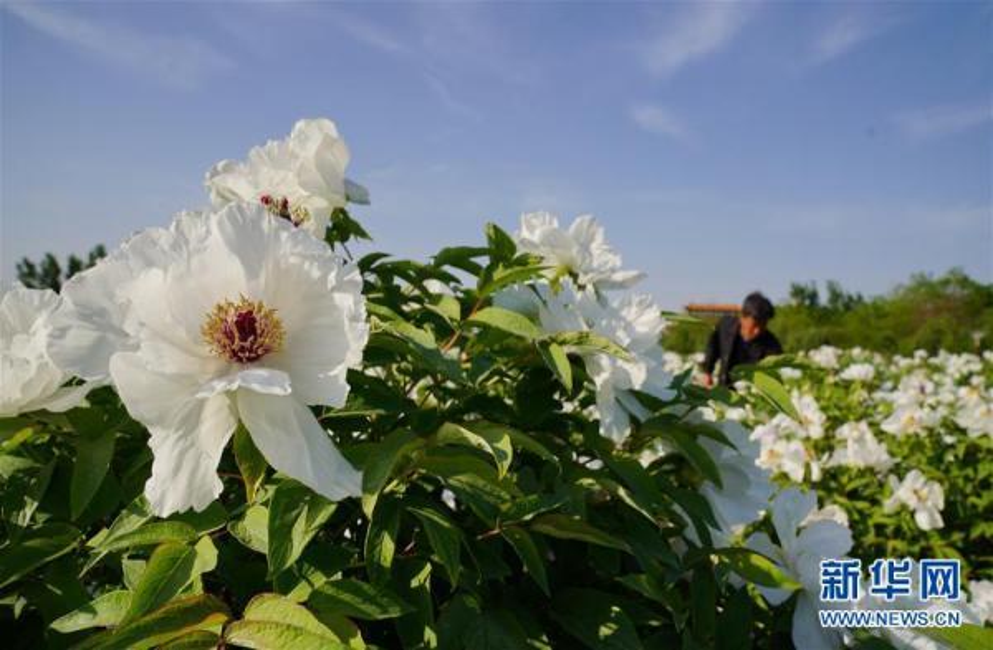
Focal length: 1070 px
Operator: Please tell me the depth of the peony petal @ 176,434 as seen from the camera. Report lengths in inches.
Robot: about 24.4 in
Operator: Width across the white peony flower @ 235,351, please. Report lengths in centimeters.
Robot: about 17.6 cm
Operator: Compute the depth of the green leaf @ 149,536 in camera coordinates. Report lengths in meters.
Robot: about 0.645 m
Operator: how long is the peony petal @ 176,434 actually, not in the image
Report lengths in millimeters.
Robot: about 96 mm
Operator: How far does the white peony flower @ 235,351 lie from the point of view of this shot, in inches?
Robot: about 25.4 in
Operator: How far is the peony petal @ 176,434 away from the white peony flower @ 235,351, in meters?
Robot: about 0.060 m
